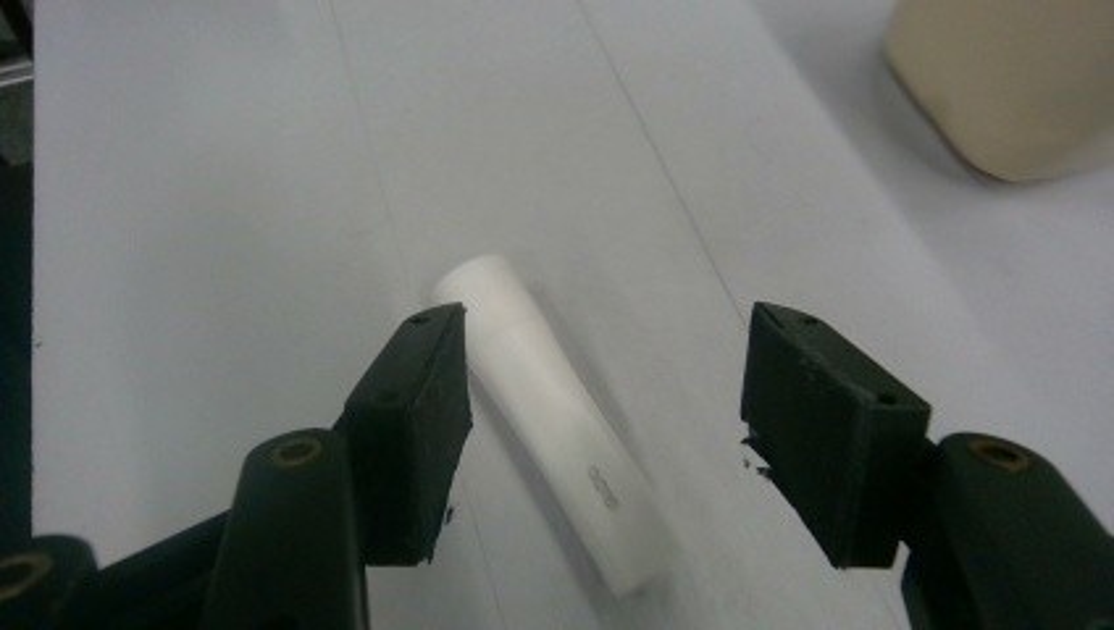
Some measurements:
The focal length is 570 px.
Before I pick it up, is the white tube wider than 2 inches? no
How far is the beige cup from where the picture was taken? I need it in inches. Around 6.4 inches.
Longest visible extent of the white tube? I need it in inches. 3.5 inches or so.
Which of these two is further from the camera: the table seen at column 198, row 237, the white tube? The table.
